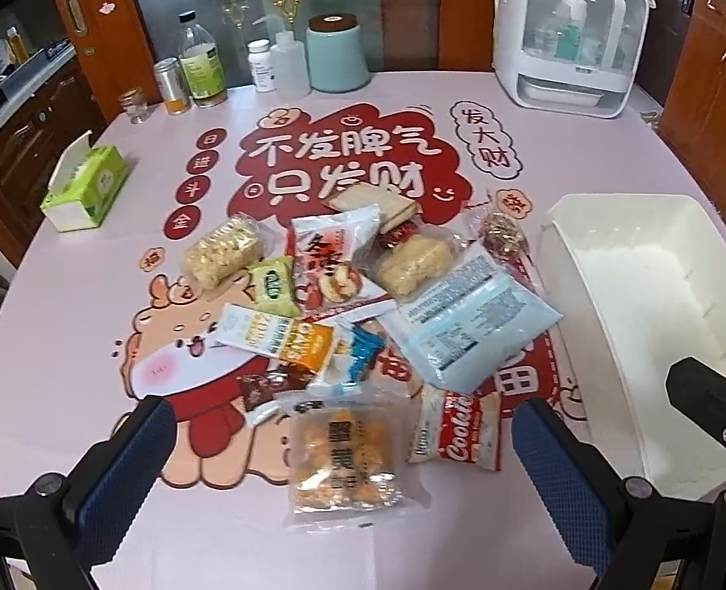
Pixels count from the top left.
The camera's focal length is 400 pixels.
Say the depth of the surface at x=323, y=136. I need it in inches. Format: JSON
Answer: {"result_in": 23.1}
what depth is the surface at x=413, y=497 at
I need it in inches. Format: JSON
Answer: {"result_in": 11.8}
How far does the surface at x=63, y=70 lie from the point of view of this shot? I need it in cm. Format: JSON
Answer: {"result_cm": 121.1}
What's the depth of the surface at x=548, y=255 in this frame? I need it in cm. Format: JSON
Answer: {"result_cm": 38.4}
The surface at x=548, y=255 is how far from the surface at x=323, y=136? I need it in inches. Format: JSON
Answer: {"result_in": 15.0}
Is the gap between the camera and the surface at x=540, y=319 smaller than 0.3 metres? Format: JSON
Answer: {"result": false}
